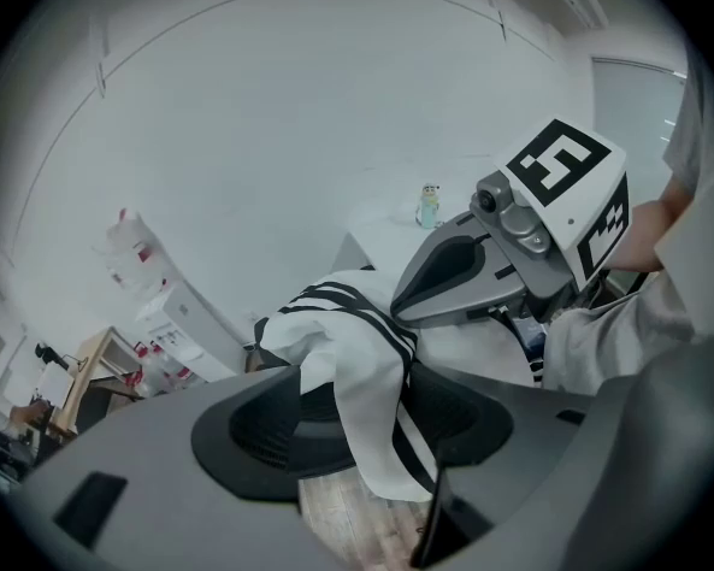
Range to point (381, 221) (centimeters)? Tell me briefly.
=> The image puts point (381, 221) at a depth of 102.1 centimeters.
Range to point (408, 328) (centimeters)? Tell me briefly.
=> The image puts point (408, 328) at a depth of 14.8 centimeters.
Range to point (371, 113) (centimeters)? Tell me briefly.
=> The image puts point (371, 113) at a depth of 67.8 centimeters.
Range to point (276, 282) (centimeters)? Tell me briefly.
=> The image puts point (276, 282) at a depth of 110.7 centimeters.
Range to point (260, 141) (centimeters)? Tell me briefly.
=> The image puts point (260, 141) at a depth of 63.2 centimeters.
